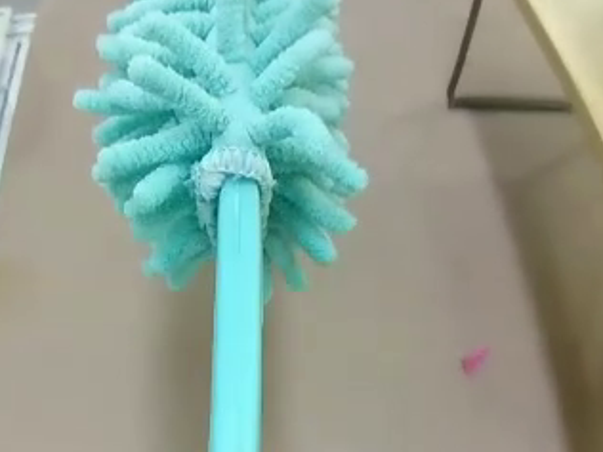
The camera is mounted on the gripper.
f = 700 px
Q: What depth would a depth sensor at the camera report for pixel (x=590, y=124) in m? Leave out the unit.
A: 0.333
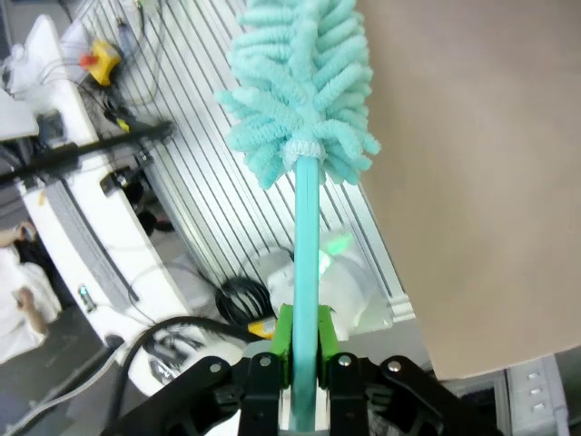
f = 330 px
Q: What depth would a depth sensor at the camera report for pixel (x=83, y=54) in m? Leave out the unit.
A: 0.671
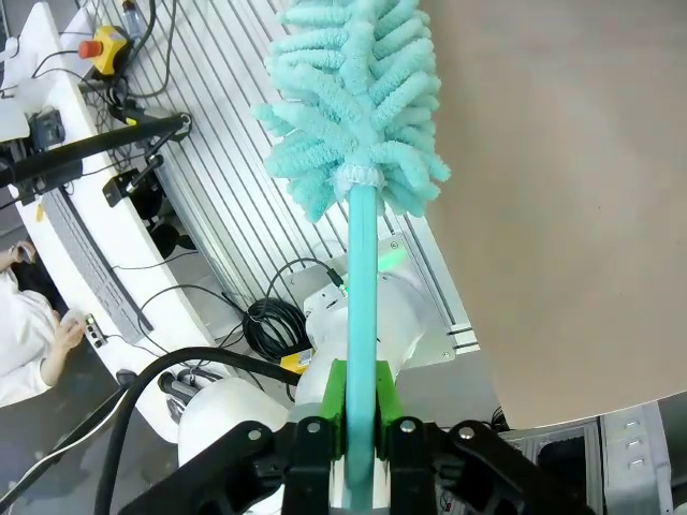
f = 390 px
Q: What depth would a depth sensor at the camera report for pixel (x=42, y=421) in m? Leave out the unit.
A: 1.392
